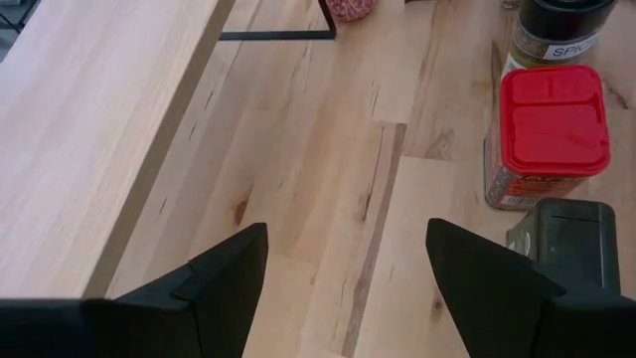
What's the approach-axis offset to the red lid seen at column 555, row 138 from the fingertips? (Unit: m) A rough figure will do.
0.07
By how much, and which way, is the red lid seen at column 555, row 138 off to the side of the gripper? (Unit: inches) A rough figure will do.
4 to the right
